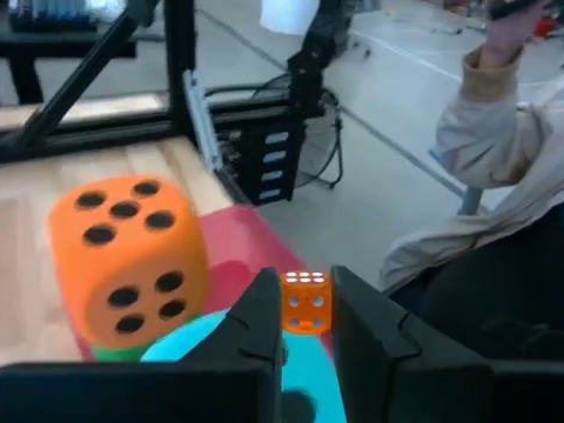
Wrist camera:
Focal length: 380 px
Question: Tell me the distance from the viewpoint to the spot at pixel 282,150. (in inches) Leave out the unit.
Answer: 28.5

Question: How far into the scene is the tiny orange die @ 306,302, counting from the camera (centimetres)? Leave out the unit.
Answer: 9.6

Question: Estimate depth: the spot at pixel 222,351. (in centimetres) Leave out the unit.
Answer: 6.0

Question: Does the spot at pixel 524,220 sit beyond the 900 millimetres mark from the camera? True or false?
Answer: False

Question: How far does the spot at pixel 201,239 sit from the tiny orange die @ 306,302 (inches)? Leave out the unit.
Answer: 5.4

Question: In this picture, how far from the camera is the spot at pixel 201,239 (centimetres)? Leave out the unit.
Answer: 22.3

